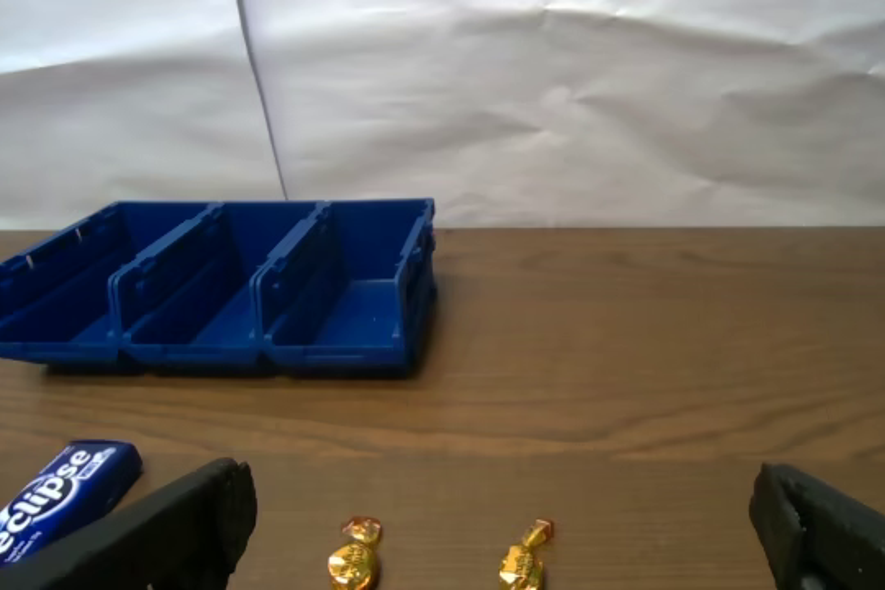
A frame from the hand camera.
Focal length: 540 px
the gold candies at (525,559) distance (gripper tips) ... 18cm
